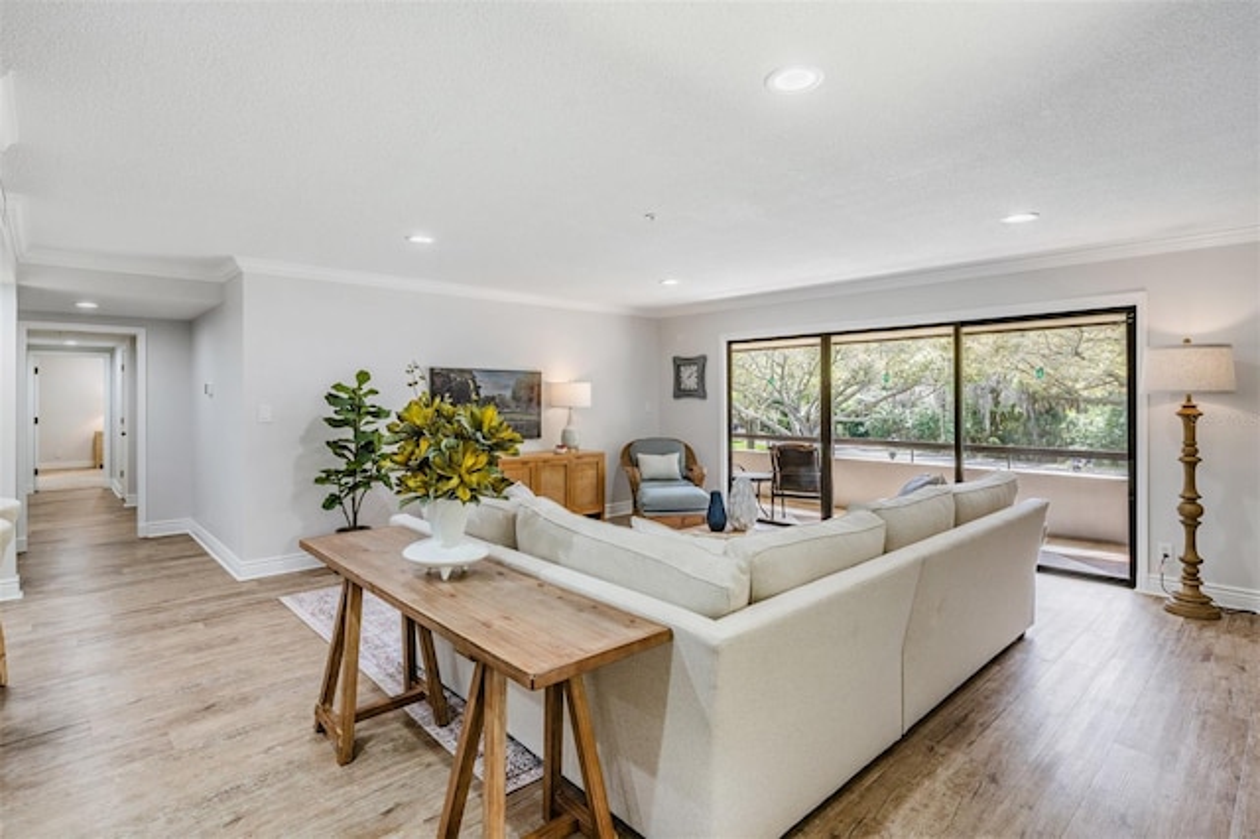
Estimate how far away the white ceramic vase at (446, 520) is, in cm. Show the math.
Edge pixels: (445, 499), (445, 546)
Real size ≈ 15.6 cm
Size in the image = 546 − 499 = 47 px
Focal length ≈ 630 px
Distance = focal length × real size ÷ size in the image = 630 × 15.6 ÷ 47 = 209.1 cm
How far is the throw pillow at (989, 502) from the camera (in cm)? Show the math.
Edge pixels: (954, 506), (1018, 487)
Real size ≈ 32.1 cm
Size in the image = √((1018 − 954)² + (506 − 487)²) = 67 px
Distance = focal length × real size ÷ size in the image = 630 × 32.1 ÷ 67 = 301.8 cm
